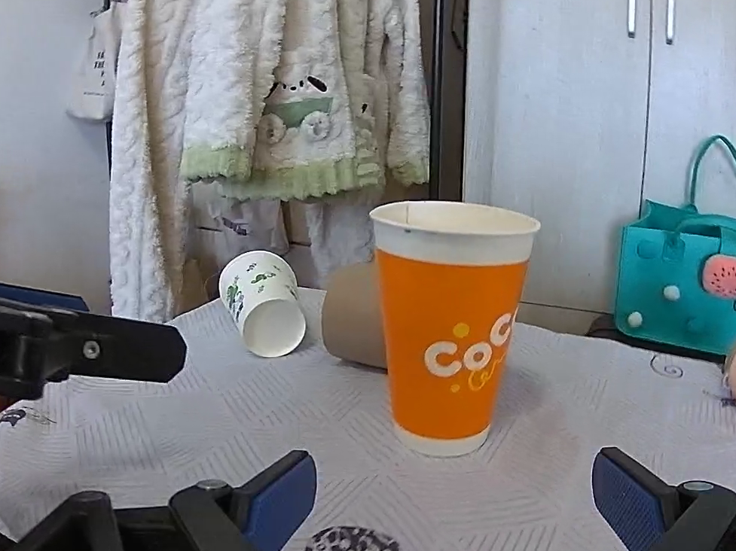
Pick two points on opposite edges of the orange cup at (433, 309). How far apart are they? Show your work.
Actual size: about 14.5 cm
Edges: (401, 438), (460, 202)
Size in the image = sqrt((460 - 401)^2 + (438 - 202)^2) = 243 px
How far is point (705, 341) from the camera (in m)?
0.861
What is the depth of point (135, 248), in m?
0.900
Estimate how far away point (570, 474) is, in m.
0.306
